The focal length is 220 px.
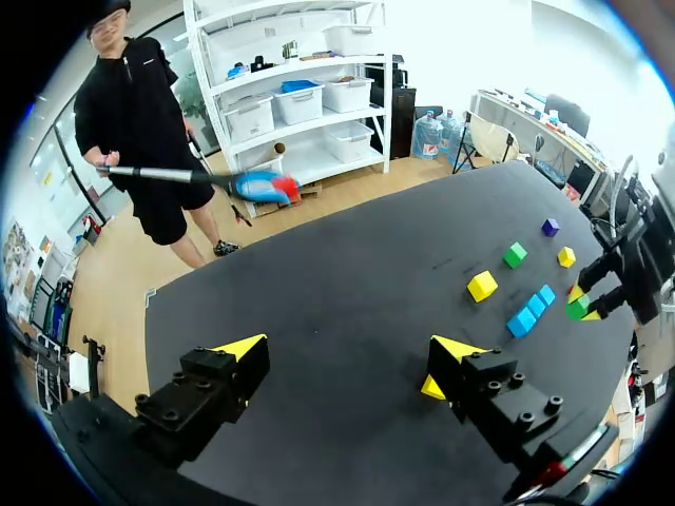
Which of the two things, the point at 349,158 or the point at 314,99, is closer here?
the point at 314,99

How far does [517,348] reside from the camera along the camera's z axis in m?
0.234

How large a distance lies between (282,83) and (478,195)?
1.463 m

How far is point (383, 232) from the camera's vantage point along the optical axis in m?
0.376

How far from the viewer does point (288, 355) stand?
0.260 metres

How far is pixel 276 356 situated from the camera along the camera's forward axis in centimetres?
25.9

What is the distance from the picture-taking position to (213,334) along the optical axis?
0.275 meters

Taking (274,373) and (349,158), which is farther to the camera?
(349,158)

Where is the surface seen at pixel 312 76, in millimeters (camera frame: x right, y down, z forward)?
(-271, -1400, 1278)

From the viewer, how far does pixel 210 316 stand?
0.963 feet

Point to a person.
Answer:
[138,117]

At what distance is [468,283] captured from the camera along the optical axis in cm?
30.7

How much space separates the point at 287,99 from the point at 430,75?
1595mm

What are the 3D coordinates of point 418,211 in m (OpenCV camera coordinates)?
(0.135, -0.088, 0.405)

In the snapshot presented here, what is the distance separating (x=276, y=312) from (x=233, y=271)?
0.117 meters

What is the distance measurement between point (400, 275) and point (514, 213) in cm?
33.8

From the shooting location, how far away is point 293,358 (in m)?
0.258

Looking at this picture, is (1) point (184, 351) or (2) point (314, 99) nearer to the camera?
(1) point (184, 351)
